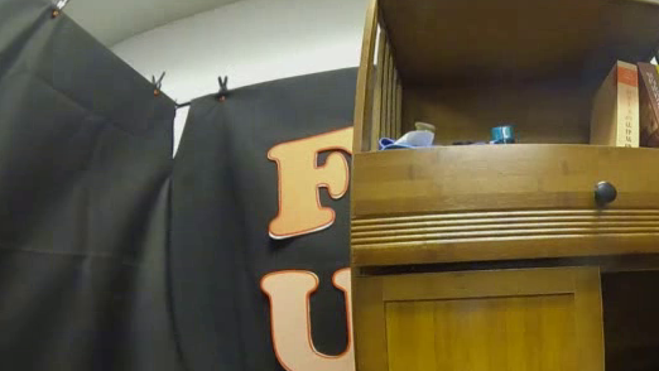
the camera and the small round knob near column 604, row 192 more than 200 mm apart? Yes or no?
Yes.

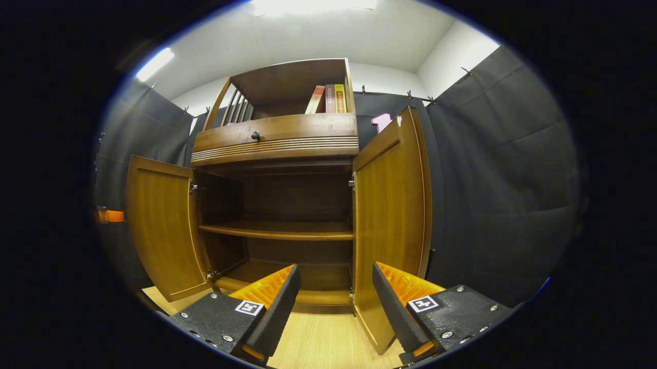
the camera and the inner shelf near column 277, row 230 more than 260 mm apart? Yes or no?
Yes.

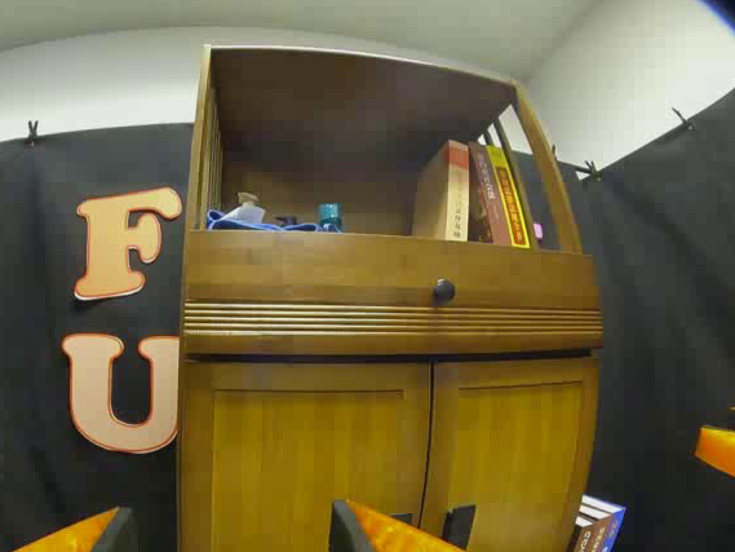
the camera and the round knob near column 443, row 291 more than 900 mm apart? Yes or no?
No.

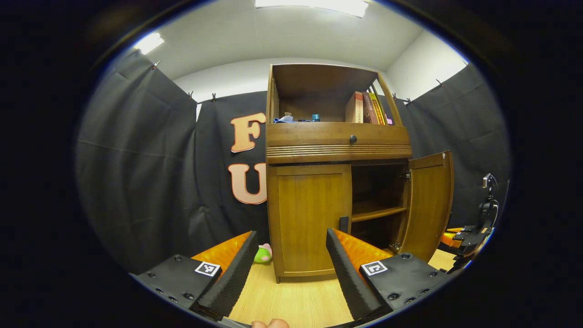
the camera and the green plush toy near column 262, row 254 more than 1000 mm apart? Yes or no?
No.

